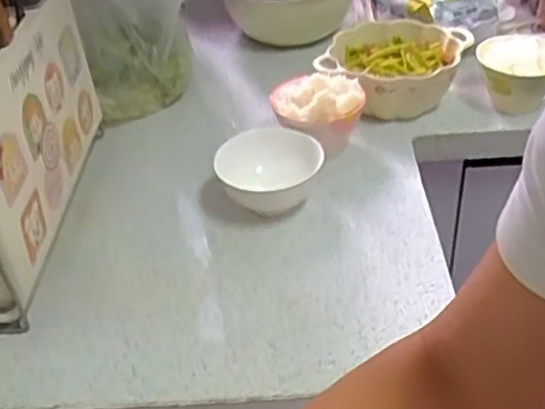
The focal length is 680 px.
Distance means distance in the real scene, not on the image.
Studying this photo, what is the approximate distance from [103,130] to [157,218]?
7.39 inches

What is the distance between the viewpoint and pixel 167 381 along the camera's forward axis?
0.639m

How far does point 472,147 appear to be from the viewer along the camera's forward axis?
3.094 feet

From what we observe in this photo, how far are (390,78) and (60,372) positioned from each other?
1.746ft

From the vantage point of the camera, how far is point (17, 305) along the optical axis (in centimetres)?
68.7

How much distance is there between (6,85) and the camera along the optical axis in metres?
0.650

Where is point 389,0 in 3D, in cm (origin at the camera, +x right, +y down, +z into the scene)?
(19.7, -34.3, 112.4)

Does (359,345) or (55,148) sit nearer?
(359,345)

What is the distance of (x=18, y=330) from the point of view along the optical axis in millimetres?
703

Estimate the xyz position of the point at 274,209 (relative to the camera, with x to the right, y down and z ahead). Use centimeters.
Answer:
(0.2, 0.6, 79.0)

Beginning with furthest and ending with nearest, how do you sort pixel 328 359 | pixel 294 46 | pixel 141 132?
1. pixel 294 46
2. pixel 141 132
3. pixel 328 359

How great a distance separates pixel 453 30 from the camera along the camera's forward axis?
0.988m

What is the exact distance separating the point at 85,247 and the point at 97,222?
0.040 m

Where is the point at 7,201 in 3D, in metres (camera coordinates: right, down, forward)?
(-0.249, -0.003, 0.644)

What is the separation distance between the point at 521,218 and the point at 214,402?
1.289 ft

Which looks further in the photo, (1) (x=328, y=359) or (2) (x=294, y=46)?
(2) (x=294, y=46)

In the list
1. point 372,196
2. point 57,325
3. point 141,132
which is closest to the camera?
point 57,325

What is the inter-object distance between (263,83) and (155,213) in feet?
1.120

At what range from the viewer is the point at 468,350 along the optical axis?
36.2 centimetres

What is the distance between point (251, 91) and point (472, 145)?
1.152ft

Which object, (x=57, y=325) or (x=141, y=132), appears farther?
(x=141, y=132)

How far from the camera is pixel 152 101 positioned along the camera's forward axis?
101.5 centimetres

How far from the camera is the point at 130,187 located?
89.2cm
